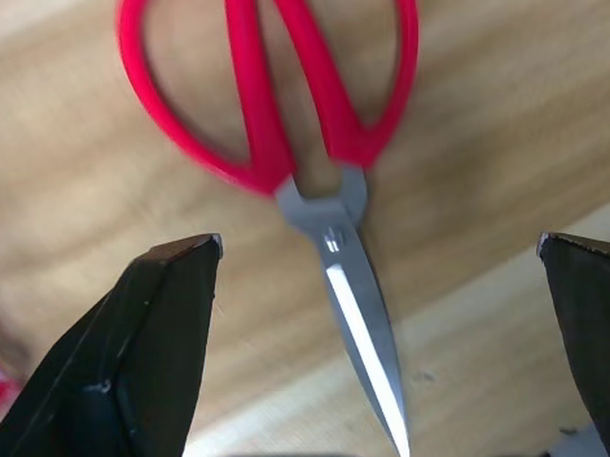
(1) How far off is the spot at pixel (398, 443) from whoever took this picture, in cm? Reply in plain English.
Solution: In camera coordinates, the spot at pixel (398, 443) has a depth of 15.0 cm.
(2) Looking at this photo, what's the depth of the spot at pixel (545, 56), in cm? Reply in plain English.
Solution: The distance between the lens and the spot at pixel (545, 56) is 15.0 cm.
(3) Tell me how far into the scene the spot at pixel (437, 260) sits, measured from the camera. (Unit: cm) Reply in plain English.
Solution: The camera sees the spot at pixel (437, 260) at a depth of 15.0 cm.
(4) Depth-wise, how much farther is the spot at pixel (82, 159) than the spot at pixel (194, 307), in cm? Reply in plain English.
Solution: The distance from the camera to the spot at pixel (82, 159) minus the distance to the spot at pixel (194, 307) comes out to 6.6 cm.
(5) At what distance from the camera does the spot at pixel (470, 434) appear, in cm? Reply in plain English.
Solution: The distance from the camera to the spot at pixel (470, 434) is 15.0 cm.
